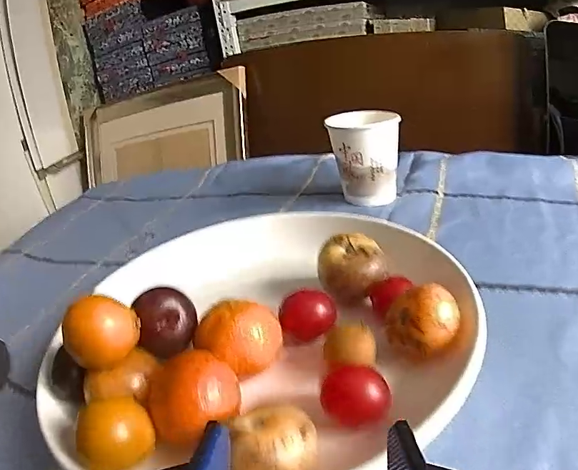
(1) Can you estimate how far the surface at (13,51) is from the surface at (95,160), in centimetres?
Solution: 53.8 cm.
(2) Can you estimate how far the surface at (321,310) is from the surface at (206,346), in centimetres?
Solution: 6.8 cm.
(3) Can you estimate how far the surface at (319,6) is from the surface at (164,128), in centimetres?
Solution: 61.8 cm.
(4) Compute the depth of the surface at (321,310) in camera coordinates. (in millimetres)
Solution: 242 mm.
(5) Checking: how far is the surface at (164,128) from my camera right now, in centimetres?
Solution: 138.8 cm.
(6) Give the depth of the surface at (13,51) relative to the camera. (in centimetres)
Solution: 122.4 cm.
